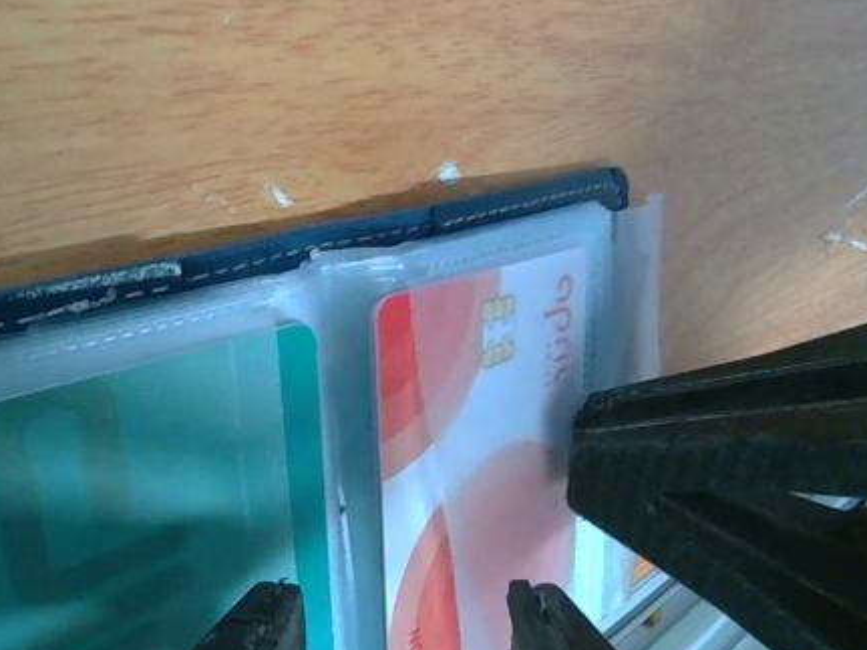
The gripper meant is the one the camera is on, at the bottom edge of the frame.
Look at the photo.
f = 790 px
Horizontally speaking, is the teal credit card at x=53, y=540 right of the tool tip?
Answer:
No.
